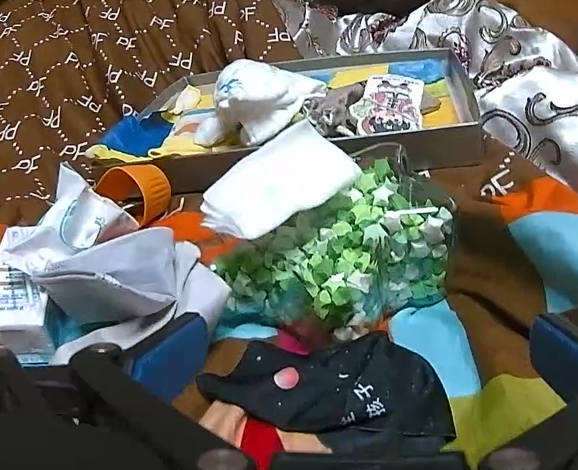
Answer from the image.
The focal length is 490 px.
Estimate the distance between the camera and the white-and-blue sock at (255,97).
0.406 m.
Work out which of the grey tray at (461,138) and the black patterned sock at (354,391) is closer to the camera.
The black patterned sock.
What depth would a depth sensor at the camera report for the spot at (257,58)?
0.651 m.
